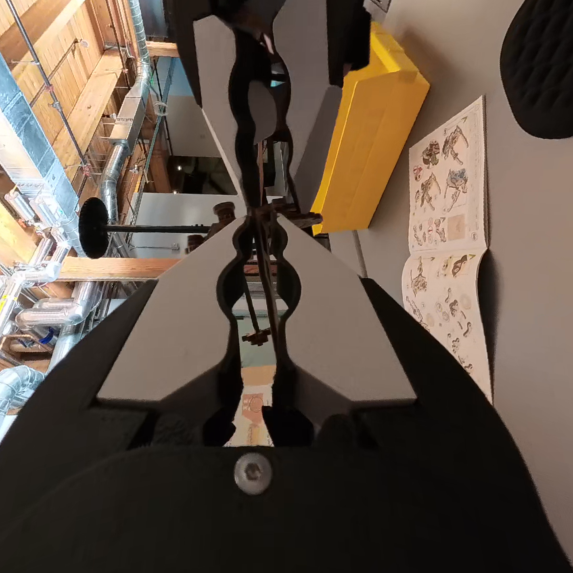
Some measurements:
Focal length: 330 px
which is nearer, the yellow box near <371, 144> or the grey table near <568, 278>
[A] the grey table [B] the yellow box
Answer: [A]
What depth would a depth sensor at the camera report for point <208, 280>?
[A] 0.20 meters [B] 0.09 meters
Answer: [B]
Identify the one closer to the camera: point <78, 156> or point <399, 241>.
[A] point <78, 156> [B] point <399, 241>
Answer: [B]
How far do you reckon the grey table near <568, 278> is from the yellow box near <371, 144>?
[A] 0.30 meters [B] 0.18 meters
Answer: [A]
